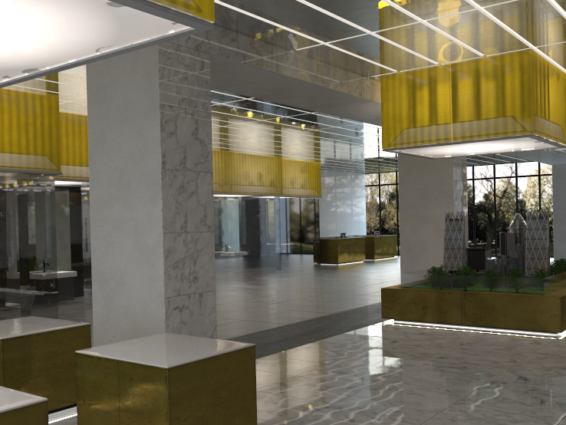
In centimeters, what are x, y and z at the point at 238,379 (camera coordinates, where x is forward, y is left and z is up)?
(706, 47, -178)

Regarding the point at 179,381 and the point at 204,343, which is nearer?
the point at 179,381

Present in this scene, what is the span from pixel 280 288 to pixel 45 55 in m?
20.1

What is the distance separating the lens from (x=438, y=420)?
8.83m

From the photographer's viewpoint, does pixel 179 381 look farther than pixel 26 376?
No

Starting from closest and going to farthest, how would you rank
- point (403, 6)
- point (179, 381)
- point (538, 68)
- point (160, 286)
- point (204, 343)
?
point (179, 381), point (204, 343), point (160, 286), point (403, 6), point (538, 68)

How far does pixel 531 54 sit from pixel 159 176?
8.92 metres

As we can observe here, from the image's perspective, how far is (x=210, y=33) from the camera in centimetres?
1127

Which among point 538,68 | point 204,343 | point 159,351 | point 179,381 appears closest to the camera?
point 179,381

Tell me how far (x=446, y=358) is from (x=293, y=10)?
6.65m

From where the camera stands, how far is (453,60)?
51.8ft

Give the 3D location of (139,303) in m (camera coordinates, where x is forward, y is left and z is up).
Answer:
(10.24, 2.23, -1.45)

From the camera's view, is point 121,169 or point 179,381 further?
point 121,169

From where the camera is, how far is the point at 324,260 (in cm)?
4027

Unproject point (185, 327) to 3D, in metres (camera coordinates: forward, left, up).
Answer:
(10.43, 1.52, -1.85)

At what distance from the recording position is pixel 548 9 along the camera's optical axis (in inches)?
492

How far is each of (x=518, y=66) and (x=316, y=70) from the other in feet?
13.4

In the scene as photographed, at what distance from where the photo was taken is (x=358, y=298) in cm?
2226

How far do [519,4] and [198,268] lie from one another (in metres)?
6.69

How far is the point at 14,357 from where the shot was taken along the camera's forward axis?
7.50 m

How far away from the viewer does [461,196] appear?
22.7 meters

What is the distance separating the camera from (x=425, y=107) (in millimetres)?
16295

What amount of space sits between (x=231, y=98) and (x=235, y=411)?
1240 centimetres
